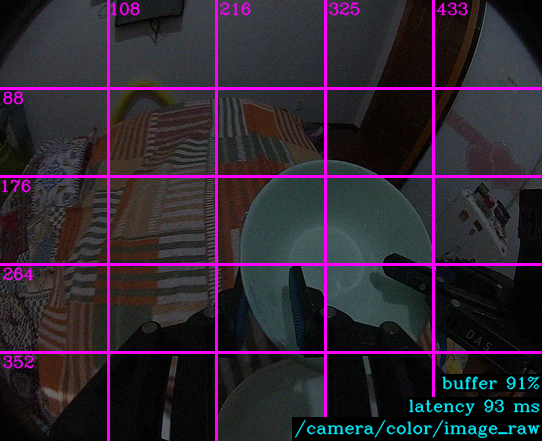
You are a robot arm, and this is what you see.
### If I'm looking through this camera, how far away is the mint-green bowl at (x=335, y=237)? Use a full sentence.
The photo places the mint-green bowl at (x=335, y=237) at a depth of 6 inches.

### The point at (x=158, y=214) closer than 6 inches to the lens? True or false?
false

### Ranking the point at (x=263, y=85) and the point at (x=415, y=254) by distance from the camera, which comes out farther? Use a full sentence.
Of the point at (x=263, y=85) and the point at (x=415, y=254), the more distant from the viewpoint is the point at (x=263, y=85).

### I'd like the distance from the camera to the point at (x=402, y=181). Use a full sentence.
The point at (x=402, y=181) is at a depth of 48 inches.

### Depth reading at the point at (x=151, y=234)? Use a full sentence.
Relative to the camera, the point at (x=151, y=234) sits at a depth of 12 inches.

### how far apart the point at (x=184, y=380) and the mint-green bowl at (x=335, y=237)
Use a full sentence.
distance from the point at (x=184, y=380) to the mint-green bowl at (x=335, y=237) is roughly 6 inches

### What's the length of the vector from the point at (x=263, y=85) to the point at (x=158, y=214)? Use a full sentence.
Measured in 3D, the distance from the point at (x=263, y=85) to the point at (x=158, y=214) is 56 inches.

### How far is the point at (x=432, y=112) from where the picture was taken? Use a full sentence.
The camera is separated from the point at (x=432, y=112) by 48 inches.

